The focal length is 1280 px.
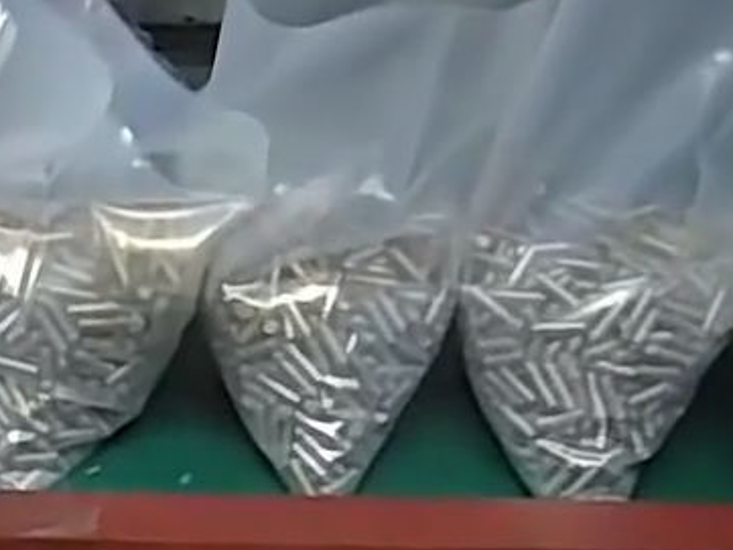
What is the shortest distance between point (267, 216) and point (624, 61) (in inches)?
6.01

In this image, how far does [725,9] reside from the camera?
489mm

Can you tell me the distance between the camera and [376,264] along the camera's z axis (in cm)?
55.5

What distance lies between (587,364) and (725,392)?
3.50 inches

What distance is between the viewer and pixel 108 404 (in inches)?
21.39

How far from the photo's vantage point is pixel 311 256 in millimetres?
551

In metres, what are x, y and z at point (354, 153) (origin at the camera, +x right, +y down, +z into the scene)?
(-0.005, -0.046, 0.490)

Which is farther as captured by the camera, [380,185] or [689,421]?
[689,421]

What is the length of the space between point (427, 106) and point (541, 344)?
11.8 centimetres

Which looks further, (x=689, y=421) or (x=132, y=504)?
(x=689, y=421)

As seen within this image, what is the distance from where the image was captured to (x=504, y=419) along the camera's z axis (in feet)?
1.798

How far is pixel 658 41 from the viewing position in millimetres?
499

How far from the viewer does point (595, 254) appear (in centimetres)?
55.0

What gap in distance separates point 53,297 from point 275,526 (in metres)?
0.129

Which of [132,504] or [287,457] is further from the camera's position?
[287,457]

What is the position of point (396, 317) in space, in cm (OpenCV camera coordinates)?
(1.2, 1.8, 54.1)

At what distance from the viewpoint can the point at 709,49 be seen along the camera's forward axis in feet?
1.645

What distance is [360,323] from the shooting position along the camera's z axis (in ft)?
1.749

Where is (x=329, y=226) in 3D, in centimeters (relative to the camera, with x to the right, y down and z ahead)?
(-1.6, -2.1, 55.2)

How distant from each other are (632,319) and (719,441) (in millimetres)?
90
